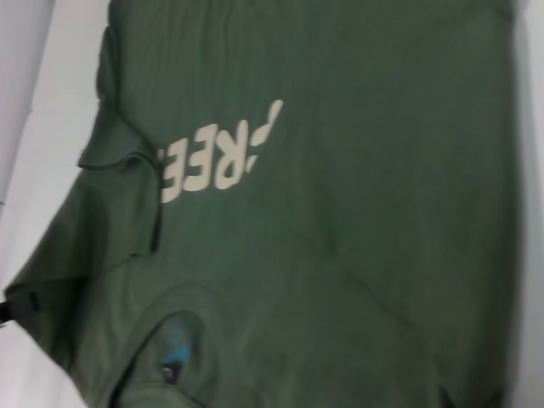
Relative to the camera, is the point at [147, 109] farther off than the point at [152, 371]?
Yes
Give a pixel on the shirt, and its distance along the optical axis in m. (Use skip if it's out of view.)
[340, 212], 0.28 m
